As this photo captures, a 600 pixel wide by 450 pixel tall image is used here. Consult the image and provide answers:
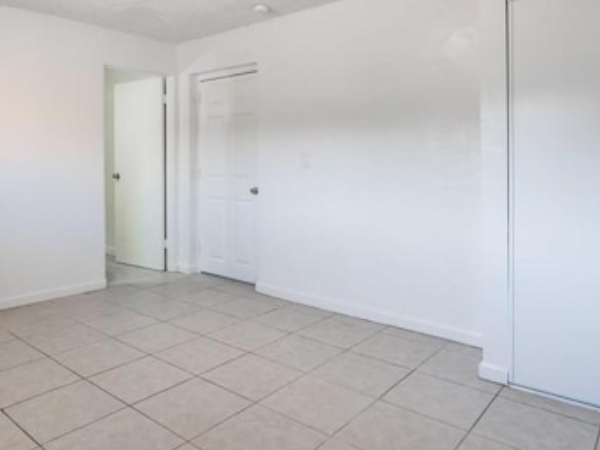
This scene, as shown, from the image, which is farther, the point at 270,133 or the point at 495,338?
the point at 270,133

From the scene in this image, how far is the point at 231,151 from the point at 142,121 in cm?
121

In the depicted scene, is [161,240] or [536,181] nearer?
[536,181]

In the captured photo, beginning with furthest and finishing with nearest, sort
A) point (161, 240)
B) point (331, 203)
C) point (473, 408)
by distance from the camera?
point (161, 240)
point (331, 203)
point (473, 408)

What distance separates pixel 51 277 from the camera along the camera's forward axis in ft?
12.8

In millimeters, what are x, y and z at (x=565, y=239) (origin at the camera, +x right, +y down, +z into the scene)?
(1310, 49, 2473)

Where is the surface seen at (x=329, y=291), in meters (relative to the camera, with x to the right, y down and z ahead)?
(0.21, 0.52, 3.89)

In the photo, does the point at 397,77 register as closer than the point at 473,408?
No

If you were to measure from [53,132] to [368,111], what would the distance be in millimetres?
2718

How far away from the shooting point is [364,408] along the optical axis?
2406 mm

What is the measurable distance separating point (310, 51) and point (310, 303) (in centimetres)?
213

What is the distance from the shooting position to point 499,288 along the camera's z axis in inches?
106

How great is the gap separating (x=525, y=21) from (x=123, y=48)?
3469 millimetres

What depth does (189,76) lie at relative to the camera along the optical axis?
4632mm

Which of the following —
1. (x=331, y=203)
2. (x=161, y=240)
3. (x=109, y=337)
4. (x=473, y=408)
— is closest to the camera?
(x=473, y=408)

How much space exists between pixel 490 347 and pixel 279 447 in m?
1.36

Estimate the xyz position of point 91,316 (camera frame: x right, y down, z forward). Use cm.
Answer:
(-165, 70, 352)

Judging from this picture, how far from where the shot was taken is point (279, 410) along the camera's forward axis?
234cm

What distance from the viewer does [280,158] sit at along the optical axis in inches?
159

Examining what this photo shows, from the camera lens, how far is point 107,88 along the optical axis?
5352mm

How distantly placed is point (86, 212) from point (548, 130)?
3.67 metres

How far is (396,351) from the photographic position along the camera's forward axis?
3.13 m

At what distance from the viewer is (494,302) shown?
270 centimetres
